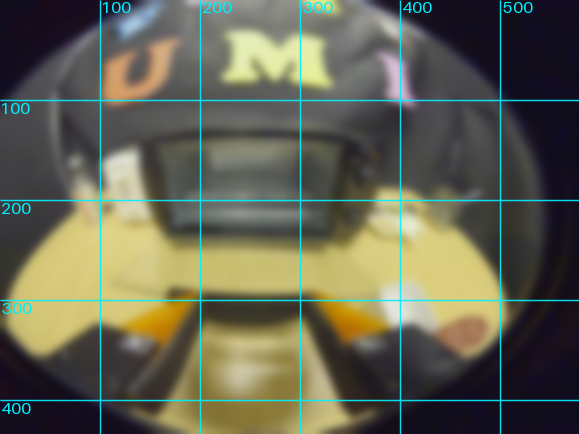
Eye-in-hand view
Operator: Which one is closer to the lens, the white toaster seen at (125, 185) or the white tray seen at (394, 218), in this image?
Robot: white toaster
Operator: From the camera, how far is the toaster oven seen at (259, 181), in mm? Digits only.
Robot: 443
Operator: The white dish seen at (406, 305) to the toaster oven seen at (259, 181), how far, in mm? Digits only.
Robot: 407
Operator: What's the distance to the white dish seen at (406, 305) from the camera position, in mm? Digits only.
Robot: 196
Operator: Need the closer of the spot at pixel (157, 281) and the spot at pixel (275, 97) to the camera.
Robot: spot at pixel (157, 281)
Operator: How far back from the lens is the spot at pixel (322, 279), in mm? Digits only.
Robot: 261
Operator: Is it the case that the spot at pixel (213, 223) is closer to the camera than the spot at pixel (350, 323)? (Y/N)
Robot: N.
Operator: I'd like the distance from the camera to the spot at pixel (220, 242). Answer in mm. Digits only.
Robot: 311
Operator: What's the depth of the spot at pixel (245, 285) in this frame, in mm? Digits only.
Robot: 235
